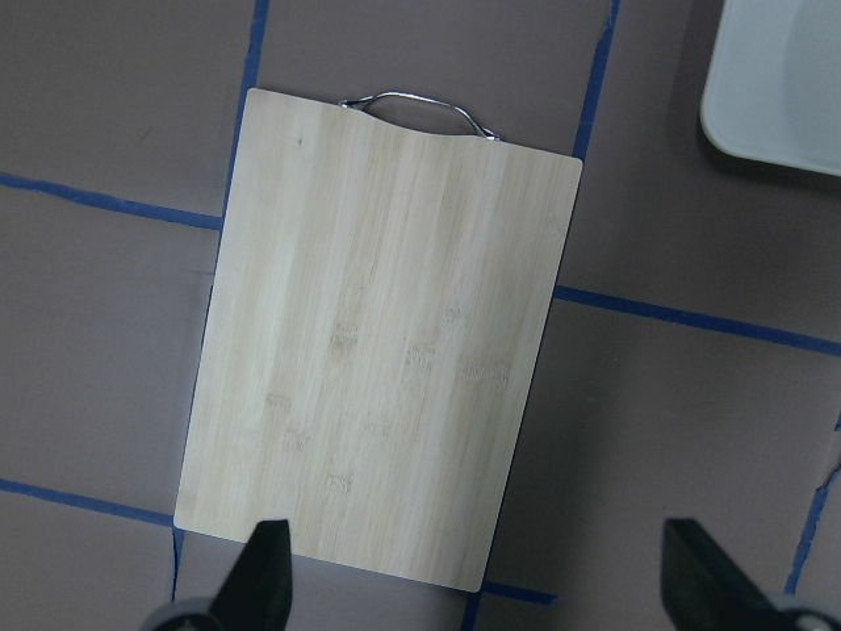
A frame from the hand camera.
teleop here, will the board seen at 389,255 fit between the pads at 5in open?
no

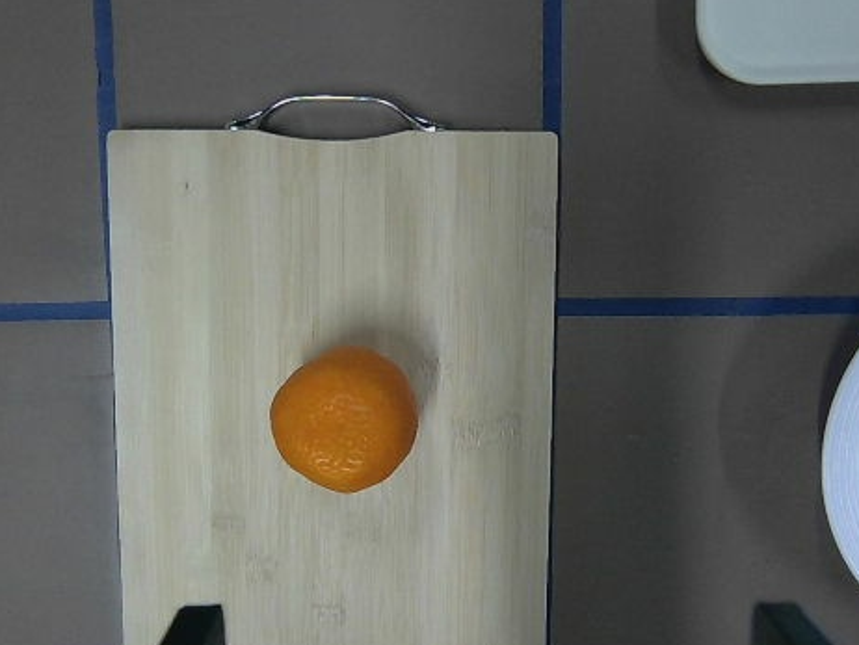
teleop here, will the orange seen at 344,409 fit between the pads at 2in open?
no

